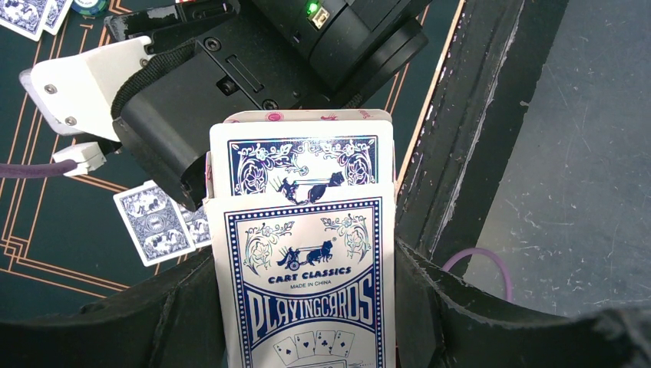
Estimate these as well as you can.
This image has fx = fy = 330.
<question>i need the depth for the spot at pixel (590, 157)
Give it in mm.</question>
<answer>approximately 397 millimeters</answer>
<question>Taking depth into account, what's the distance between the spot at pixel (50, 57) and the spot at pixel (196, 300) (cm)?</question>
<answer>approximately 39.4 centimeters</answer>
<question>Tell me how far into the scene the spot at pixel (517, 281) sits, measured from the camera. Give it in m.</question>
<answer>approximately 0.406 meters</answer>
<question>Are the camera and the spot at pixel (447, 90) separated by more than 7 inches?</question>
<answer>yep</answer>
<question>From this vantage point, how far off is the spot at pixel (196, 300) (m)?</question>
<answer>approximately 0.093 meters</answer>
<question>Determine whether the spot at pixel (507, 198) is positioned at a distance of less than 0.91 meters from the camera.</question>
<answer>yep</answer>
